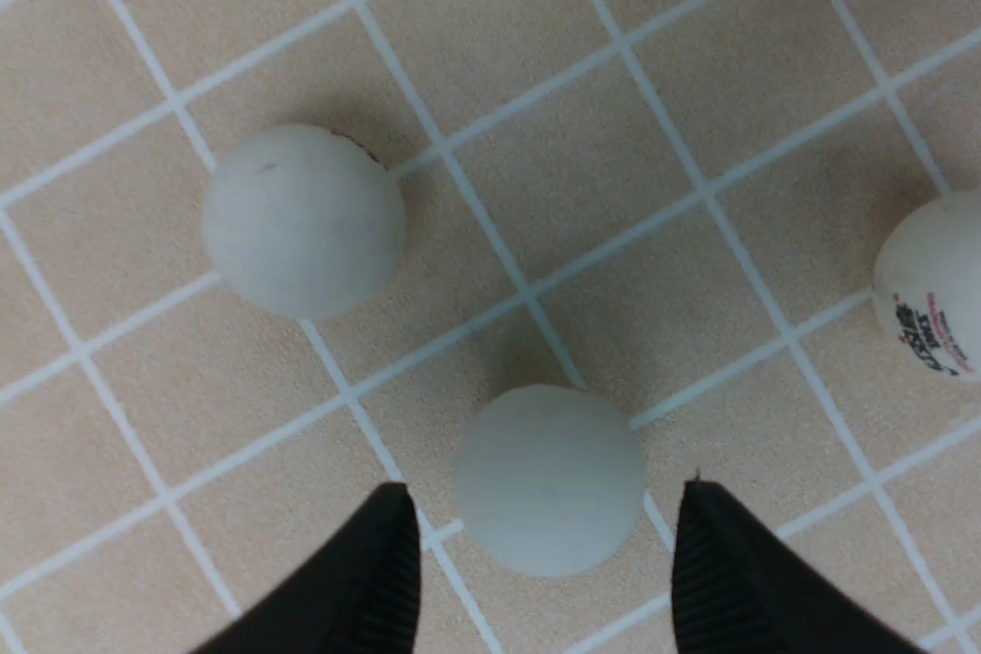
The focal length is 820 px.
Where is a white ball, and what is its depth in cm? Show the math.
Location: (301, 203)
Edge pixels: (204, 216), (404, 227)
Size in the image = sqrt((404 - 204)**2 + (227 - 216)**2) = 200 px
Physical size ~ 3.8 cm
Distance from the camera = focal length * physical size / size in the image = 820 * 3.8 / 200 = 15.6 cm
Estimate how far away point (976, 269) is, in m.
0.157
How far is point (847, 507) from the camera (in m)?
0.193
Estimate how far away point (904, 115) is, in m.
0.191
